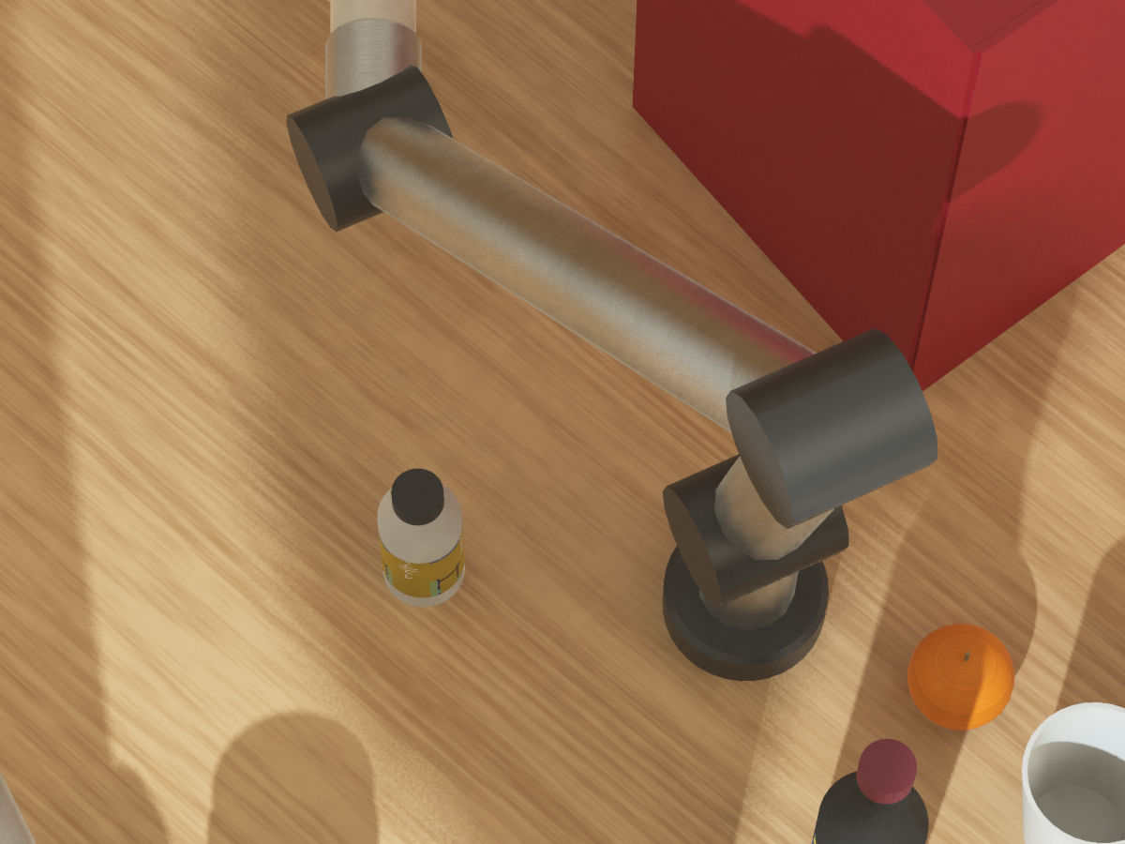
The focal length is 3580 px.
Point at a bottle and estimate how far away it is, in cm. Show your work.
Position in the image: (421, 539)
Endpoints: (380, 540), (462, 534)
Span in the image = √((462 − 380)² + (540 − 534)²) = 82 px
Physical span ≈ 4.7 cm
Distance from the camera = focal length × physical span ÷ span in the image = 3580 × 4.7 ÷ 82 = 205.2 cm
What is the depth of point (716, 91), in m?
2.133
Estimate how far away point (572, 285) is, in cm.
190.4
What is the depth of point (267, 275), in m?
2.223
